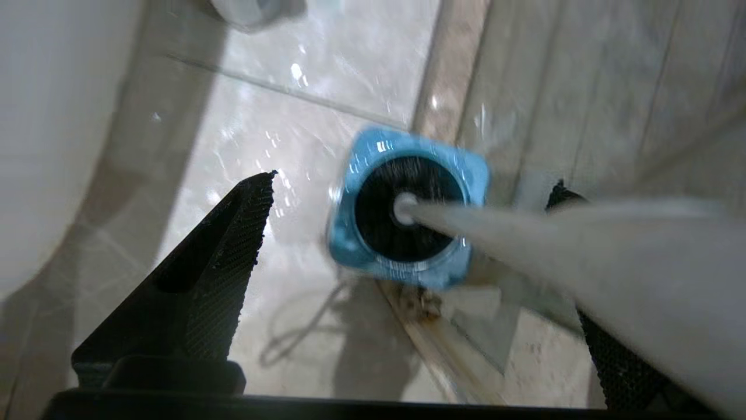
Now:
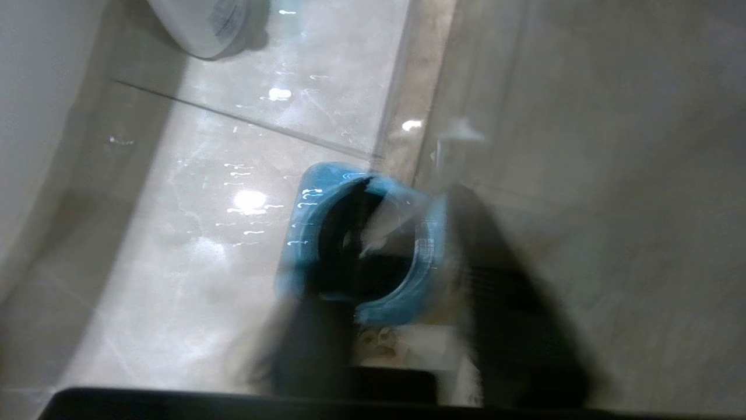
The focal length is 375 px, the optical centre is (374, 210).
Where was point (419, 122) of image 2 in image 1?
[460, 89]
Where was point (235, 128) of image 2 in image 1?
[276, 99]
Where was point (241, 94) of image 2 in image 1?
[281, 64]
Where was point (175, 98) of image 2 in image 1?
[217, 70]
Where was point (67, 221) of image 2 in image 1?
[121, 191]
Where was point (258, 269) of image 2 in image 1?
[300, 237]
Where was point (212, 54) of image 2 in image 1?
[251, 21]
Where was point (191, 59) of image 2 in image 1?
[231, 29]
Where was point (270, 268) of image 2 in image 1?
[311, 236]
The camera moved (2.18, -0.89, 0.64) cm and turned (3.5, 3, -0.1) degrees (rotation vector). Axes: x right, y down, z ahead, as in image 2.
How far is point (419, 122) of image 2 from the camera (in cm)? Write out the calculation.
Match in image 1: (460, 89)
Lens distortion: small
With the camera's turn undone = (460, 89) rotated by (-3.5, -3, 0.1) degrees = (438, 115)
Shift in x = 438 - 419 = 19 px
Pixels from centre = 438 - 374 = 64 px
Depth = (focal length * move right - pixels from centre * move ahead) / shift = (375 * 2.18 - 64 * 0.64) / 19 = (817.5 - 40.96) / 19 = 776.54 / 19 = 40.9 cm
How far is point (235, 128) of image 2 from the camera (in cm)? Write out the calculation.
Match in image 1: (276, 99)
Lens distortion: small
With the camera's turn undone = (276, 99) rotated by (-3.5, -3, 0.1) degrees = (257, 122)
Shift in x = 257 - 235 = 22 px
Pixels from centre = 257 - 374 = -117 px
Depth = (focal length * move right - pixels from centre * move ahead) / shift = (375 * 2.18 - (-117) * 0.64) / 22 = (817.5 - (-74.88)) / 22 = 892.38 / 22 = 40.6 cm
